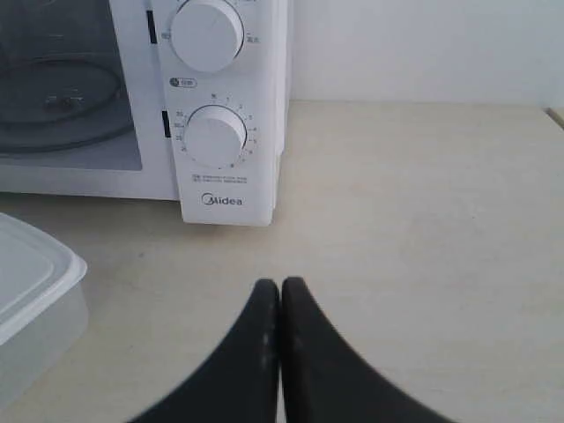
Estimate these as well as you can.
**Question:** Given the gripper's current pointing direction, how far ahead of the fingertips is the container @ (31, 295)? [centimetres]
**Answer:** around 13.3 centimetres

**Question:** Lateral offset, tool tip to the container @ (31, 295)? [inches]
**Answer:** left 6.0 inches

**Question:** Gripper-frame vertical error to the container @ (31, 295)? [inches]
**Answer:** down 3.3 inches

